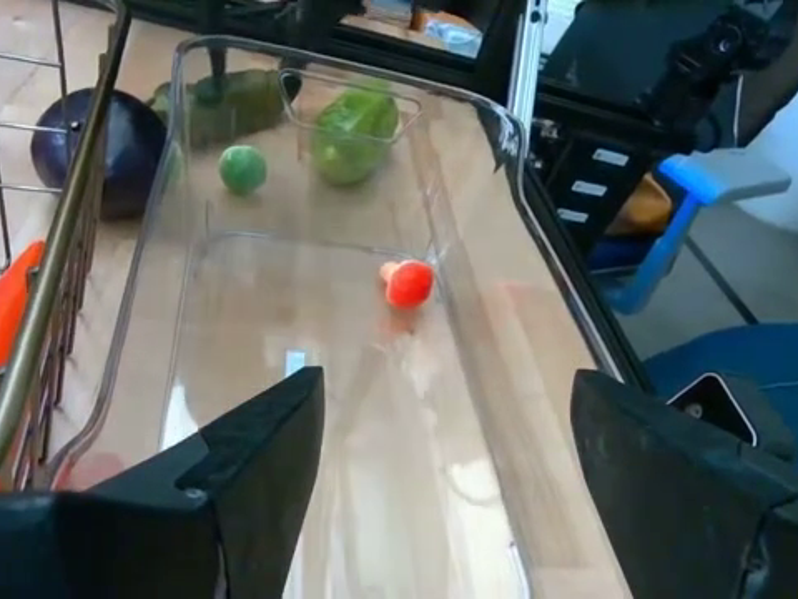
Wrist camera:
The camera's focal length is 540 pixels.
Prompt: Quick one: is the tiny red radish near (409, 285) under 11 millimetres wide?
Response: no

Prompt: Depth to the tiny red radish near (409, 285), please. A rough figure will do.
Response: 30 centimetres

